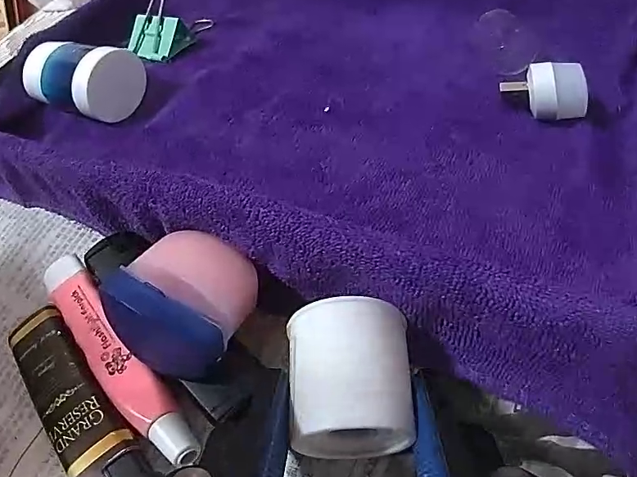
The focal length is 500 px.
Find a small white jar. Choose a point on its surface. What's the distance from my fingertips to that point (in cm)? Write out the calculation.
Where the fingertips would meet: at (354, 395), depth ≈ 12.9 cm
Small white jar: at (350, 380), depth ≈ 10.3 cm
Ahead = object depth - fingertip depth = 10.3 - 12.9 = -2.6 cm
Right of the fingertips ≈ -0.1 cm
Down from the fingertips ≈ -1.1 cm
Straight-line distance = √(ahead² + right² + down²) = √((-2.6)² + (-0.1)² + (-1.1)²) = 2.8 cm
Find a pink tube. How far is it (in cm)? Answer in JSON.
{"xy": [119, 355], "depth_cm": 12.9}
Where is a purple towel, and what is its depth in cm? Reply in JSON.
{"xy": [381, 159], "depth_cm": 18.1}
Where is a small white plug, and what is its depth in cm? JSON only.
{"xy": [555, 91], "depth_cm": 17.2}
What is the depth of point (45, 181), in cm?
16.2
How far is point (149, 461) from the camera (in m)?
0.12
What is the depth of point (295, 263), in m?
0.12
